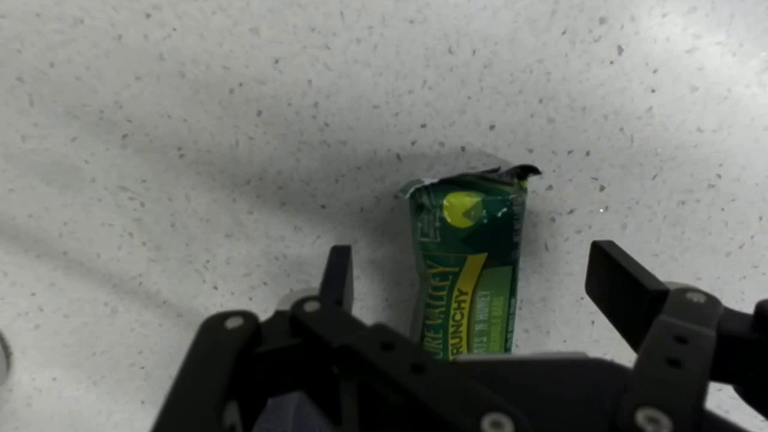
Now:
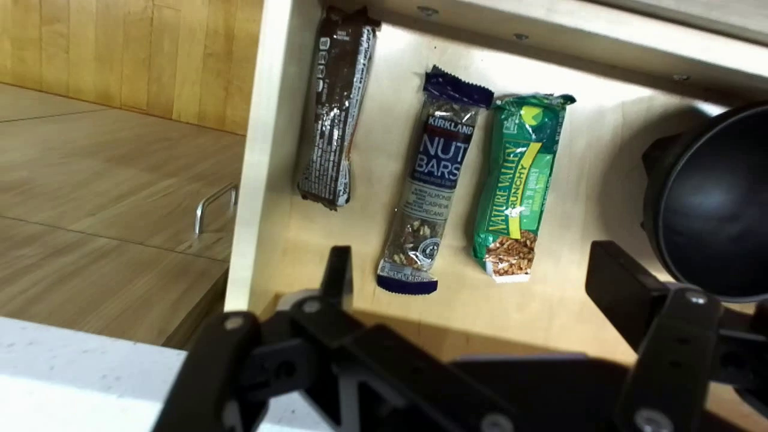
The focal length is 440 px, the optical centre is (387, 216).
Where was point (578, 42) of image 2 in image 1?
out of view
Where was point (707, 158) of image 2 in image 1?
out of view
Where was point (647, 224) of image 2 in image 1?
out of view
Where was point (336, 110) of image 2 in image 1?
out of view
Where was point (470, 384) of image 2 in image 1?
on the gripper
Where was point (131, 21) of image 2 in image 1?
out of view
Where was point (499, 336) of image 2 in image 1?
out of view
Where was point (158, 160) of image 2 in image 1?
out of view
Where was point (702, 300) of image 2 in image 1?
on the gripper
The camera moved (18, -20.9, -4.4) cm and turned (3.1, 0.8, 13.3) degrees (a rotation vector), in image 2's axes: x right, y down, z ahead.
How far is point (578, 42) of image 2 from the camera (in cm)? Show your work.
Match in image 1: out of view, so can't triangulate
Depth by eye ≈ 24.0 cm
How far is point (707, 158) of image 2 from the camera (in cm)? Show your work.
Match in image 1: out of view, so can't triangulate
Depth by eye ≈ 27.9 cm
